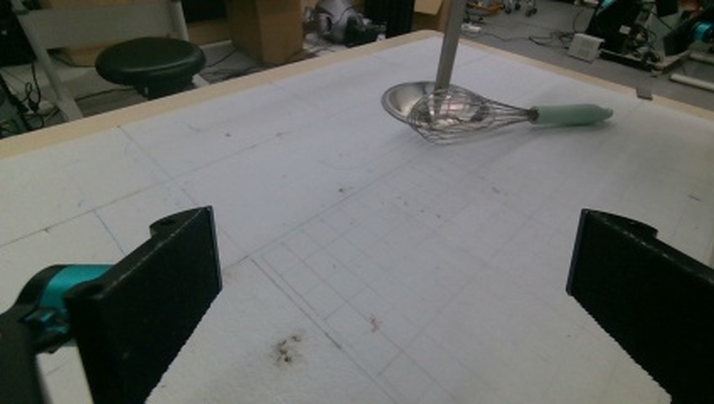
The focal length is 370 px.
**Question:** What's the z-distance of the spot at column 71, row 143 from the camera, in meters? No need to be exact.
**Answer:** 0.37 meters.

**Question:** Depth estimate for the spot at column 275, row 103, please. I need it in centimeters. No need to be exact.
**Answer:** 46 centimeters.

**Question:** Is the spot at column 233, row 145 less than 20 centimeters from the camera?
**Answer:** No.

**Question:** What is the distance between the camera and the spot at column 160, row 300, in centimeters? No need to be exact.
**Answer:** 7 centimeters.

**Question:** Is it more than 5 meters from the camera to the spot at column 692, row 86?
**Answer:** No.

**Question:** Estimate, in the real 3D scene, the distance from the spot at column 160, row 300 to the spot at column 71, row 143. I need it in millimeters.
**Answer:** 404 millimeters.

